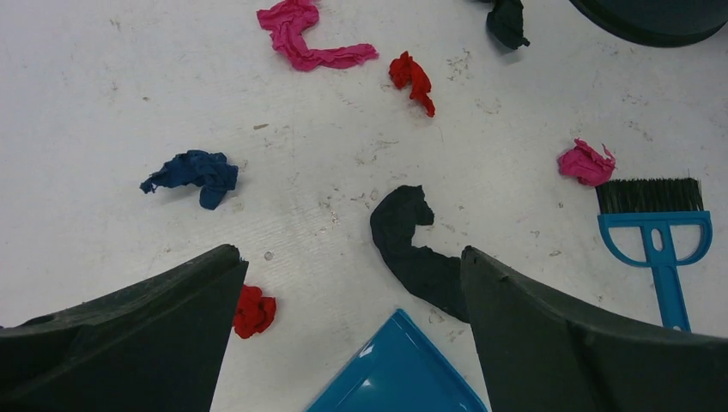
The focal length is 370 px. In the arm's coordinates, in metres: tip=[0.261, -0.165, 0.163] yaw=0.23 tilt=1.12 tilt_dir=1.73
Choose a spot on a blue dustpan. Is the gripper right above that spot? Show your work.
Blue dustpan: at (397, 377)
Where the gripper would land: (331, 275)
Error right in the image: about 0.053 m
Error up in the image: about -0.076 m
Image right, in the arm's axes = (cos(yaw), sin(yaw)) = (cos(0.23), sin(0.23)) = (0.974, 0.228)
Image up, in the arm's axes = (-sin(yaw), cos(yaw)) = (-0.228, 0.974)
Move = error right * image right + error up * image up = 0.053 * (0.974, 0.228) + (-0.076) * (-0.228, 0.974) = (0.069, -0.062) m
Target = tip + move = (0.261, -0.165) + (0.069, -0.062) = (0.330, -0.227) m
Distance to move = sqrt(0.069^2 + (-0.062)^2) = 0.093 m
Lined up (within 0.02 m)? 0.093 >= 0.02, so no
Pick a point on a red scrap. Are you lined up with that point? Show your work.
Red scrap: at (405, 70)
Where the gripper would land: (331, 275)
Error right in the image: about 0.060 m
Error up in the image: about 0.177 m
Image right, in the arm's axes = (cos(yaw), sin(yaw)) = (cos(0.23), sin(0.23)) = (0.974, 0.228)
Image up, in the arm's axes = (-sin(yaw), cos(yaw)) = (-0.228, 0.974)
Move = error right * image right + error up * image up = 0.060 * (0.974, 0.228) + 0.177 * (-0.228, 0.974) = (0.018, 0.186) m
Target = tip + move = (0.261, -0.165) + (0.018, 0.186) = (0.279, 0.021) m
Distance to move = sqrt(0.018^2 + 0.186^2) = 0.187 m
Lined up (within 0.02 m)? 0.187 >= 0.02, so no
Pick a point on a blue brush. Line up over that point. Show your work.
Blue brush: at (651, 205)
Where the gripper would land: (331, 275)
Error right in the image: about 0.294 m
Error up in the image: about 0.067 m
Image right, in the arm's axes = (cos(yaw), sin(yaw)) = (cos(0.23), sin(0.23)) = (0.974, 0.228)
Image up, in the arm's axes = (-sin(yaw), cos(yaw)) = (-0.228, 0.974)
Move = error right * image right + error up * image up = 0.294 * (0.974, 0.228) + 0.067 * (-0.228, 0.974) = (0.271, 0.132) m
Target = tip + move = (0.261, -0.165) + (0.271, 0.132) = (0.532, -0.033) m
Distance to move = sqrt(0.271^2 + 0.132^2) = 0.301 m
Lined up before moving (within 0.02 m)? 0.301 >= 0.02, so no
